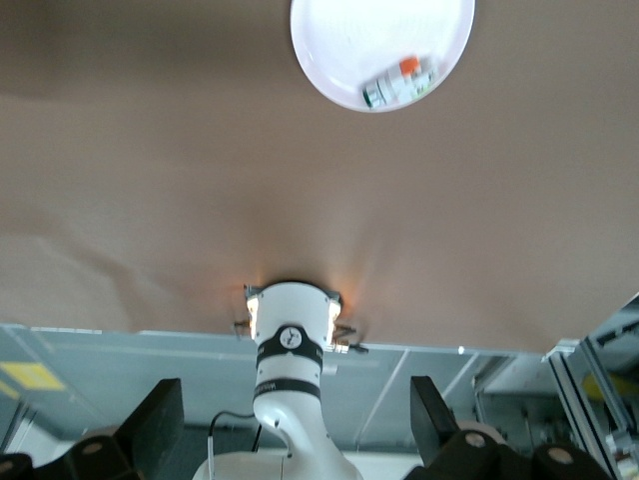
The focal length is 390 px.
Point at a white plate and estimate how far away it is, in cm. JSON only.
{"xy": [346, 40], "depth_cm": 41.7}
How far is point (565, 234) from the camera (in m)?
0.631
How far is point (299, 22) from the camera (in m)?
0.396
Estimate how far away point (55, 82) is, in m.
0.457
